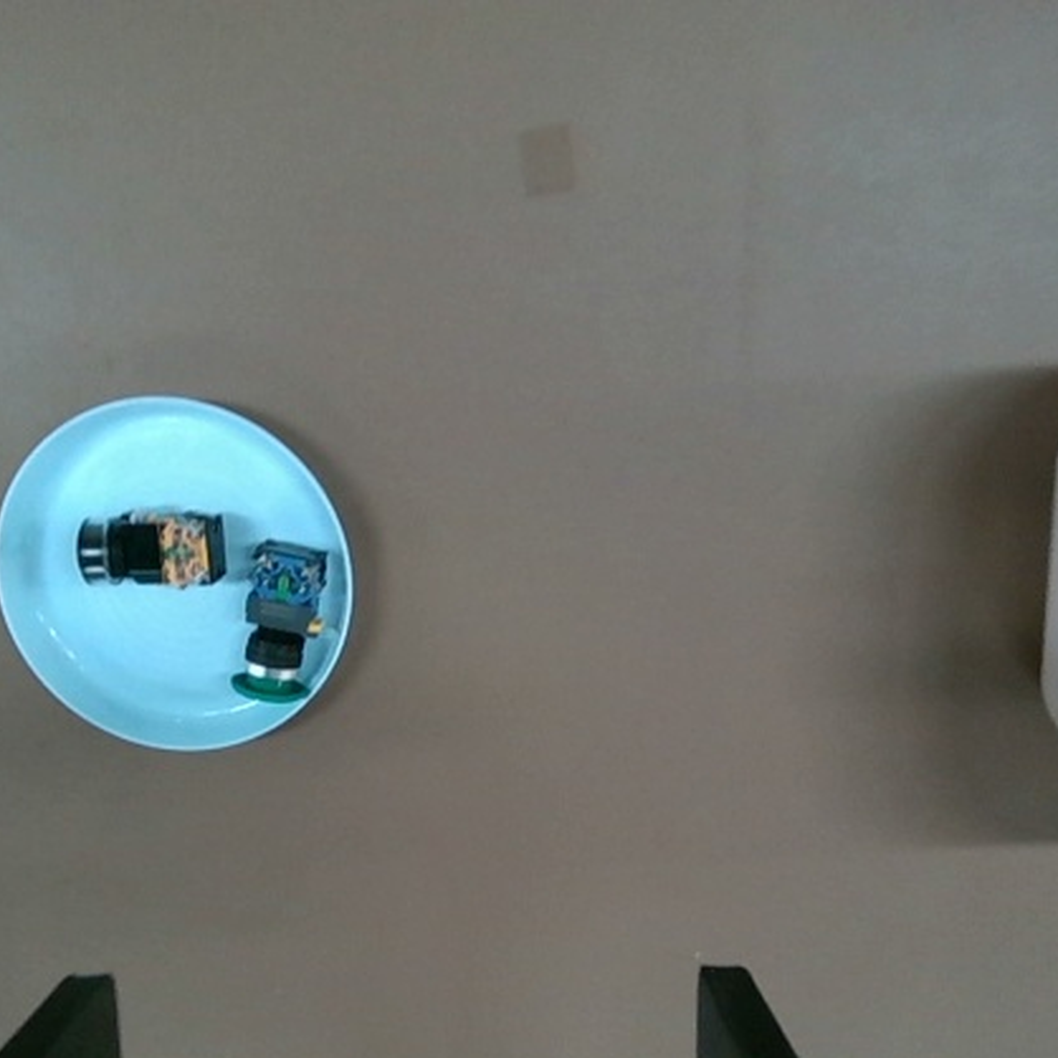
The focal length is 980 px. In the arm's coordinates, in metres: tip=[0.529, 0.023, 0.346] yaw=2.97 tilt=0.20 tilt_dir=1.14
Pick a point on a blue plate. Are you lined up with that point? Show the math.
Blue plate: at (67, 666)
Going straight down, the gripper lands at: (490, 545)
Error right in the picture: about -0.227 m
Error up in the picture: about -0.062 m
Picture right, in the arm's axes = (cos(yaw), sin(yaw)) = (cos(2.97), sin(2.97)) = (-0.985, 0.171)
Picture up, in the arm's axes = (-sin(yaw), cos(yaw)) = (-0.171, -0.985)
Move = error right * picture right + error up * picture up = -0.227 * (-0.985, 0.171) + (-0.062) * (-0.171, -0.985) = (0.234, 0.022) m
New position = tip + move = (0.529, 0.023) + (0.234, 0.022) = (0.763, 0.045) m
Distance to move = sqrt(0.234^2 + 0.022^2) = 0.235 m
Lined up (within 0.02 m)? 0.235 >= 0.02, so no
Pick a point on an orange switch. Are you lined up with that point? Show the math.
Orange switch: at (153, 547)
Going straight down, the gripper lands at: (490, 545)
Error right in the picture: about -0.164 m
Error up in the picture: about 0.008 m
Picture right, in the arm's axes = (cos(yaw), sin(yaw)) = (cos(2.97), sin(2.97)) = (-0.985, 0.171)
Picture up, in the arm's axes = (-sin(yaw), cos(yaw)) = (-0.171, -0.985)
Move = error right * picture right + error up * picture up = -0.164 * (-0.985, 0.171) + 0.008 * (-0.171, -0.985) = (0.160, -0.036) m
New position = tip + move = (0.529, 0.023) + (0.160, -0.036) = (0.689, -0.013) m
Distance to move = sqrt(0.160^2 + (-0.036)^2) = 0.164 m
Lined up (within 0.02 m)? 0.164 >= 0.02, so no
